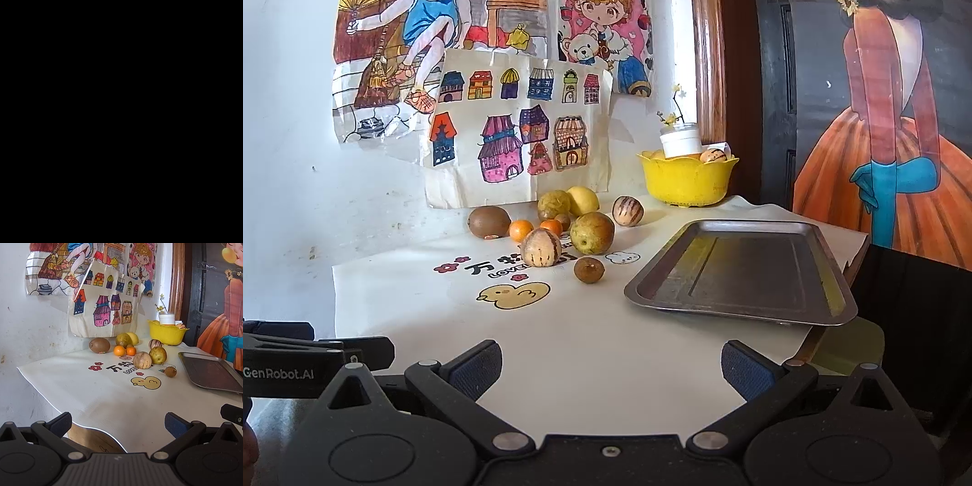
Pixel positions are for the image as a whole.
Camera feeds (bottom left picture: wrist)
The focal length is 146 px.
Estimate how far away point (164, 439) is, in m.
0.17
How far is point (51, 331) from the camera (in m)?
0.35
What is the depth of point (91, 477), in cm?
4.5
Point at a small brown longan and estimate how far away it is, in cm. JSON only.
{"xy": [170, 371], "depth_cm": 32.8}
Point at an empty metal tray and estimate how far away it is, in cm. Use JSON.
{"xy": [213, 373], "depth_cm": 38.5}
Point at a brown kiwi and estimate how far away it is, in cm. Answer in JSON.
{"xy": [100, 345], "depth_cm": 41.9}
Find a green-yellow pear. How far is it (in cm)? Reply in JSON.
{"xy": [158, 355], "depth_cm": 37.9}
